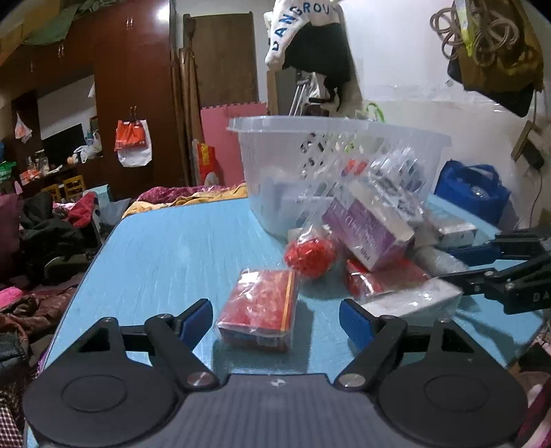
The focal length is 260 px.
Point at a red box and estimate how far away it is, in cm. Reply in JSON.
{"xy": [257, 311], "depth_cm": 13.9}
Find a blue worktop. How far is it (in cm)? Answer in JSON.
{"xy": [165, 247], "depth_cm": 27.1}
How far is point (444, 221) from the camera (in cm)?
24.4
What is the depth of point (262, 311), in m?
0.139
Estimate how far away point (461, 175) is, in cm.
66.3
